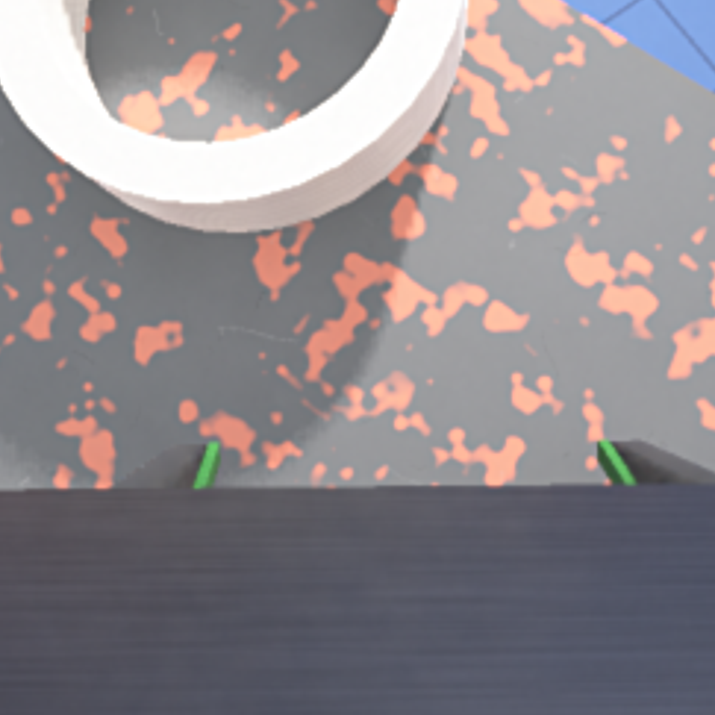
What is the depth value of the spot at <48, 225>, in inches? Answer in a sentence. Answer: The z-distance from the camera to the spot at <48, 225> is 7.6 inches.
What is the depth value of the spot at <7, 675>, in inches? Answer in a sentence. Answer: The z-distance from the camera to the spot at <7, 675> is 2.5 inches.
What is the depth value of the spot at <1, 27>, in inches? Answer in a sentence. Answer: The z-distance from the camera to the spot at <1, 27> is 6.8 inches.
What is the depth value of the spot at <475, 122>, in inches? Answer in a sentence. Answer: The z-distance from the camera to the spot at <475, 122> is 7.3 inches.
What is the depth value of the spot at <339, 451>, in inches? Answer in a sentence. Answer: The z-distance from the camera to the spot at <339, 451> is 7.2 inches.
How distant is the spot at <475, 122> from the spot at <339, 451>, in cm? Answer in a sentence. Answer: From the spot at <339, 451> to the spot at <475, 122> it is 7.5 centimetres.
